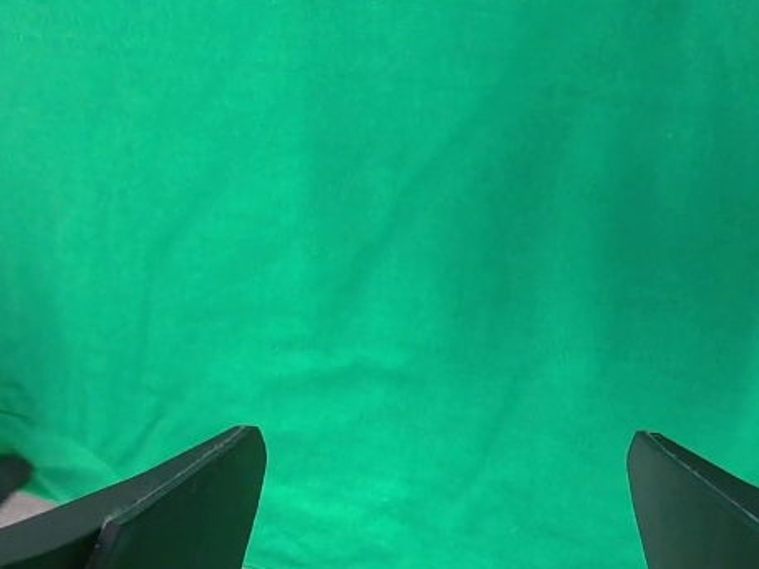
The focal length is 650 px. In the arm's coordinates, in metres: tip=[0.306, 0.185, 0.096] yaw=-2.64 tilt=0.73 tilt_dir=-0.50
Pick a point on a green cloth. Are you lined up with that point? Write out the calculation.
Green cloth: at (453, 226)
Going straight down, the gripper lands at: (549, 361)
Error right in the image: about -0.035 m
Error up in the image: about 0.044 m
Image right, in the arm's axes = (cos(yaw), sin(yaw)) = (cos(-2.64), sin(-2.64)) = (-0.877, -0.481)
Image up, in the arm's axes = (-sin(yaw), cos(yaw)) = (0.481, -0.877)
Move = error right * image right + error up * image up = -0.035 * (-0.877, -0.481) + 0.044 * (0.481, -0.877) = (0.052, -0.022) m
New position = tip + move = (0.306, 0.185) + (0.052, -0.022) = (0.358, 0.163) m
Distance to move = sqrt(0.052^2 + (-0.022)^2) = 0.056 m
Lined up (within 0.02 m)? 0.056 >= 0.02, so no
